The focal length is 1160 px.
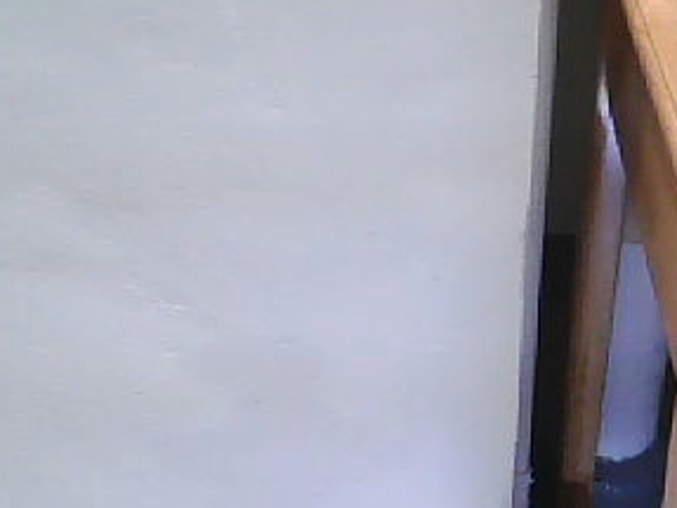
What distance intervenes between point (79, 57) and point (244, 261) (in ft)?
0.602

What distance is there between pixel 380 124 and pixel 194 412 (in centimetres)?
30.2

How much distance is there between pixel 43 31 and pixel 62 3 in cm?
2.5

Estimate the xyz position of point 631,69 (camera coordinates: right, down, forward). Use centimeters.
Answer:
(17.2, -10.9, 68.4)

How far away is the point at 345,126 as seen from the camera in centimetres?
82.1

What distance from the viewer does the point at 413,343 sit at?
0.918 m

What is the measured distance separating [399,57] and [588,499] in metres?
0.712

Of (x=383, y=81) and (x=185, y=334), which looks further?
(x=185, y=334)

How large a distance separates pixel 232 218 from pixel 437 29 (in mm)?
226

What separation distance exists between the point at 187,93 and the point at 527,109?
0.230 metres

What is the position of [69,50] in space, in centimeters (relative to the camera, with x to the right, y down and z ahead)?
(-17.4, -13.2, 80.4)

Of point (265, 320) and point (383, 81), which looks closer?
point (383, 81)

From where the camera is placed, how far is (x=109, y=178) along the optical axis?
0.855 meters

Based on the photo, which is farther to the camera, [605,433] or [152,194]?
[605,433]

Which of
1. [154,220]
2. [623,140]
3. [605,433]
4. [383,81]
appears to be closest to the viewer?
[623,140]

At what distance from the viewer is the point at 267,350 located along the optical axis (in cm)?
92.8

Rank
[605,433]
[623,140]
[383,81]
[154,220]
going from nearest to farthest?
[623,140] < [383,81] < [154,220] < [605,433]

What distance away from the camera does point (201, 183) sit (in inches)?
33.47

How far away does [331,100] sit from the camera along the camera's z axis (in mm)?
812

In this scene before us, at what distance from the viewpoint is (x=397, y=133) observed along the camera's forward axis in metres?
0.821

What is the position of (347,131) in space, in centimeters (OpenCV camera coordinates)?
(0.7, -8.5, 82.3)

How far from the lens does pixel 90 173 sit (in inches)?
33.59

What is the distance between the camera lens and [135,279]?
0.900 meters
